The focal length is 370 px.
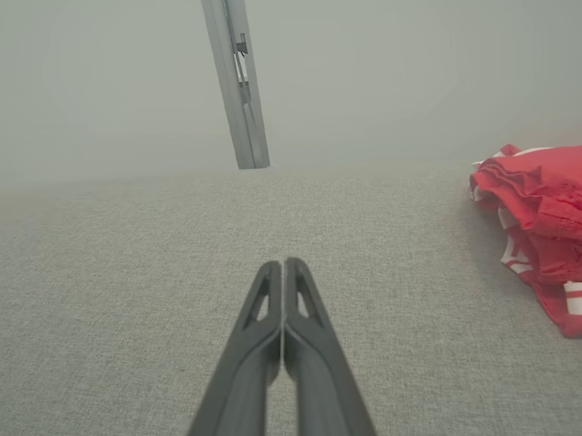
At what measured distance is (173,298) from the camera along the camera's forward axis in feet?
0.84

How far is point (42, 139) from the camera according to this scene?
861 millimetres

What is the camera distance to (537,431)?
0.16m

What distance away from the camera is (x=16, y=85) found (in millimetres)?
800

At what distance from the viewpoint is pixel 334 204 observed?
0.35 metres

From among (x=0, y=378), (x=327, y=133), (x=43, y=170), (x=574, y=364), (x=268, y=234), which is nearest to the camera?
(x=574, y=364)

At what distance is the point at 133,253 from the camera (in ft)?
1.03

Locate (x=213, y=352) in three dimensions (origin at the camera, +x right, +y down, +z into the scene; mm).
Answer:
(-46, 79, 210)

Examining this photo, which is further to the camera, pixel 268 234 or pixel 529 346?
pixel 268 234

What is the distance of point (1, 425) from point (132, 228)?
0.648ft

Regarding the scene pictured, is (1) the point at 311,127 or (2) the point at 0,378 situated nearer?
(2) the point at 0,378

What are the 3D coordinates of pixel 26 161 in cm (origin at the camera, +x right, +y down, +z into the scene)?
(-66.1, -14.2, 89.8)

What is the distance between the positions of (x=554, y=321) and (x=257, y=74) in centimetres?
65.0

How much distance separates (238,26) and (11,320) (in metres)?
0.61

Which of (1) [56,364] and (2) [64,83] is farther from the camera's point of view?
(2) [64,83]

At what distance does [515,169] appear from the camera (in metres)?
0.23

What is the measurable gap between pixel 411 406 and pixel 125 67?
794 mm

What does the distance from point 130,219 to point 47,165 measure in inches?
27.05

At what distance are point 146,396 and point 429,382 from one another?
149 mm

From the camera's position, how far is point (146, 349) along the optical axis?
219 millimetres

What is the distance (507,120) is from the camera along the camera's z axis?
674 mm

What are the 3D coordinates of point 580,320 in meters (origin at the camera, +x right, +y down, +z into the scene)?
(0.150, 0.054, 0.191)

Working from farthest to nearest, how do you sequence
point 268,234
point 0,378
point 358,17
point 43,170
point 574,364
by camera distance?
1. point 43,170
2. point 358,17
3. point 268,234
4. point 0,378
5. point 574,364
